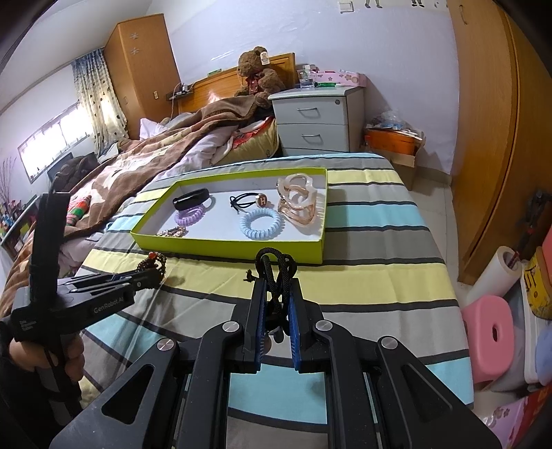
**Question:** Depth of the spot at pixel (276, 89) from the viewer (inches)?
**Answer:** about 41.2 inches

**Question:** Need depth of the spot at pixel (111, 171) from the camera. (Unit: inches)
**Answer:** about 37.5 inches

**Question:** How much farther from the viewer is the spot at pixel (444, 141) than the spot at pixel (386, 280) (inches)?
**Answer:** about 28.8 inches

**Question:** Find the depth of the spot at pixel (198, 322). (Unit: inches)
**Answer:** about 7.3 inches

